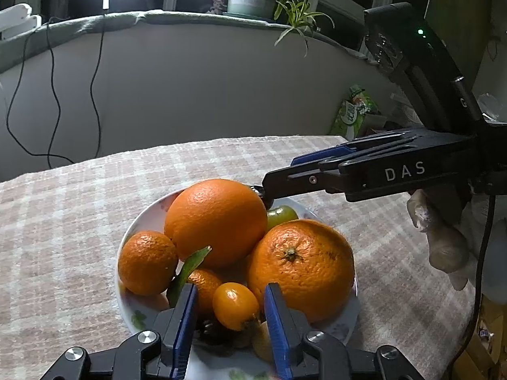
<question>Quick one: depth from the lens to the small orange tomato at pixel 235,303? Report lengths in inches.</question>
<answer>4.9 inches, roughly.</answer>
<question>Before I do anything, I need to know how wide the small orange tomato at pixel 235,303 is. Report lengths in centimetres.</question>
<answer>I'd say 2.3 centimetres.</answer>
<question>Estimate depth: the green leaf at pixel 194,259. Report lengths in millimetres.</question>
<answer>Depth: 142 millimetres.</answer>
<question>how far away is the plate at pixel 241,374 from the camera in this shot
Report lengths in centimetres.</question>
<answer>I'd say 12.3 centimetres.</answer>
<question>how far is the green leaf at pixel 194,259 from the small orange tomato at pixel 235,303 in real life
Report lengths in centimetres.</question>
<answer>About 3.6 centimetres apart.</answer>
